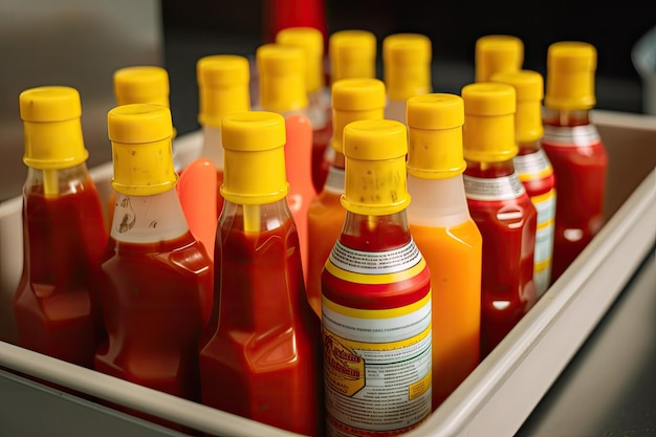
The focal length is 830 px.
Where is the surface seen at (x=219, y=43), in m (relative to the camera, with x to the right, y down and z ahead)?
(-0.27, -0.44, 2.07)

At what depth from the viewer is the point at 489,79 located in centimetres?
72

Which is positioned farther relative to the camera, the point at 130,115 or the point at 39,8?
the point at 39,8

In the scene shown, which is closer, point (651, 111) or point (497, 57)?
point (497, 57)

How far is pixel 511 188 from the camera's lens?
1.89 ft

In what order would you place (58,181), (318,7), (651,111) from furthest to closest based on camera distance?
1. (318,7)
2. (651,111)
3. (58,181)

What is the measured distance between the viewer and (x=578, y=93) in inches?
28.5

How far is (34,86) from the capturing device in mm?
810

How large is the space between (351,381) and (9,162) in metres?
0.46

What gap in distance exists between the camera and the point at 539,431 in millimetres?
580

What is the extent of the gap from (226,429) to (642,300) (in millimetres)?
476

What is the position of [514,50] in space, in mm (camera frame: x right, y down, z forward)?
(172, -155, 770)

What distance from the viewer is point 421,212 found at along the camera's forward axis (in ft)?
1.70

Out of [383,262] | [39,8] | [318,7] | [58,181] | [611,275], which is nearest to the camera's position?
[383,262]

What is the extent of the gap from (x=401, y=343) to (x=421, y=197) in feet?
0.33

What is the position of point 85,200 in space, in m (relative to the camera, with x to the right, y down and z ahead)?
(-0.17, -0.01, 0.57)

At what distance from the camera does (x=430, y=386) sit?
0.50 metres

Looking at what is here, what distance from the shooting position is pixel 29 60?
0.80 meters

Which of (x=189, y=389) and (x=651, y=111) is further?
(x=651, y=111)

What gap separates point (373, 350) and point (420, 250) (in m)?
0.08

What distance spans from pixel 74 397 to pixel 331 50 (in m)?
0.48

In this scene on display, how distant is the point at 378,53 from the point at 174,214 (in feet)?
4.91

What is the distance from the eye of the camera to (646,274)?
0.79 meters
